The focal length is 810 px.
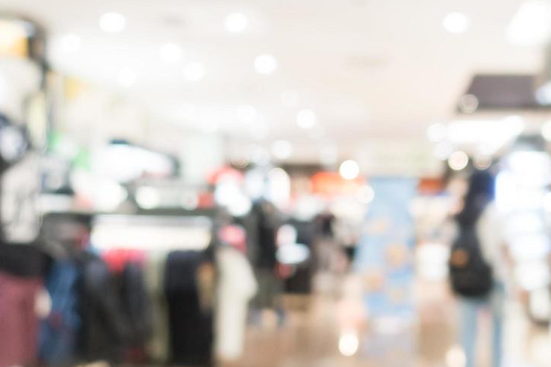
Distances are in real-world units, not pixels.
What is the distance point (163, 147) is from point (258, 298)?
8.87 metres

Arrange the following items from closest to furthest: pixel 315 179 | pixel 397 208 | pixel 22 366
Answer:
pixel 22 366
pixel 397 208
pixel 315 179

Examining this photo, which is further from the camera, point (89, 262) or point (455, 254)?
point (455, 254)

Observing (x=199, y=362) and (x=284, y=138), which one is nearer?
(x=199, y=362)

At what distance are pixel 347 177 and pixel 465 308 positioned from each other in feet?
72.7

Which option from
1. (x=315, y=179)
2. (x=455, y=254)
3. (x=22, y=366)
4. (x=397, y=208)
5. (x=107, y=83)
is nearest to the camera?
(x=22, y=366)

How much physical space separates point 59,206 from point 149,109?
10368mm

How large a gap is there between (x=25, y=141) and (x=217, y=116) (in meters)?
13.4

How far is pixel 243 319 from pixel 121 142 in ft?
17.1

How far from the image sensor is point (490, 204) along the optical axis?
17.1ft

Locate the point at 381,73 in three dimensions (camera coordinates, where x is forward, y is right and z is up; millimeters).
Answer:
(11073, 1444, 1491)

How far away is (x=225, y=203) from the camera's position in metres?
7.90

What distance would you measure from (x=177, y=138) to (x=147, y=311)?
13.7 meters

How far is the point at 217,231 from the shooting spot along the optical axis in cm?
587

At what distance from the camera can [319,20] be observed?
815cm

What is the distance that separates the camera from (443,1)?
7.27 m

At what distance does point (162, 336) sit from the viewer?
5.80m

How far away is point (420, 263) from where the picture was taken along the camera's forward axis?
19.2 meters

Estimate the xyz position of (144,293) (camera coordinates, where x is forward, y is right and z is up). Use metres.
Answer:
(5.24, -0.82, -0.70)

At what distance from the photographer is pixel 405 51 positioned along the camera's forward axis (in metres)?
9.58

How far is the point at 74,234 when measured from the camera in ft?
14.4

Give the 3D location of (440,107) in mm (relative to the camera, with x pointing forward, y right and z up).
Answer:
(14560, 2974, 1363)

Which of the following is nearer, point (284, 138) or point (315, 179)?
point (284, 138)
